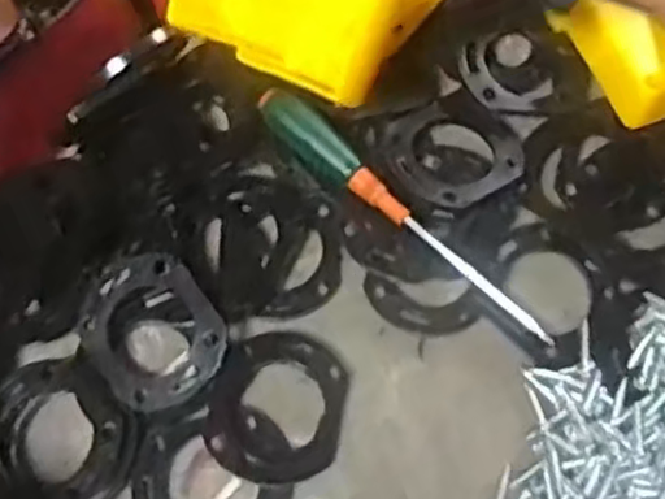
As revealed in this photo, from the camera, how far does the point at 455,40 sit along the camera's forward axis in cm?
40.4

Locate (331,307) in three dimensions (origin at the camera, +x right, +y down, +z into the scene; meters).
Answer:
(0.000, 0.023, 0.378)

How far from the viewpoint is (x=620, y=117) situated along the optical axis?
37.2cm

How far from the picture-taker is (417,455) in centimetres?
35.6

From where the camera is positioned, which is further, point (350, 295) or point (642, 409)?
point (350, 295)

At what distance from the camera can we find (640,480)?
0.329 metres

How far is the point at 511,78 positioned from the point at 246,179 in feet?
0.406

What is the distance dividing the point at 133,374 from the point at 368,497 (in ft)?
0.338

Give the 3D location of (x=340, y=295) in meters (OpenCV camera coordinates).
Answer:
(0.004, 0.019, 0.379)

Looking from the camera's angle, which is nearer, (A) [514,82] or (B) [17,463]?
(B) [17,463]

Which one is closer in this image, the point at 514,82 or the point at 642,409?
the point at 642,409

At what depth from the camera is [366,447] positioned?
35.8 cm

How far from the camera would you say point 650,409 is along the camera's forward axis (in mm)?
341

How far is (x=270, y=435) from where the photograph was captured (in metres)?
0.359

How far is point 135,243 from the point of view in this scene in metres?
0.391

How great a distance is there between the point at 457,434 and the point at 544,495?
0.040m

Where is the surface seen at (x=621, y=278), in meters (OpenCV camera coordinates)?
(0.118, 0.012, 0.370)

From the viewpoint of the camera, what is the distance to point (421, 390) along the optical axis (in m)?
0.365

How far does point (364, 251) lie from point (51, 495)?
149mm

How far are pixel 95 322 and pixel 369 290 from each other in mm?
109

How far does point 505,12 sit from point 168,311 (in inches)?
7.46
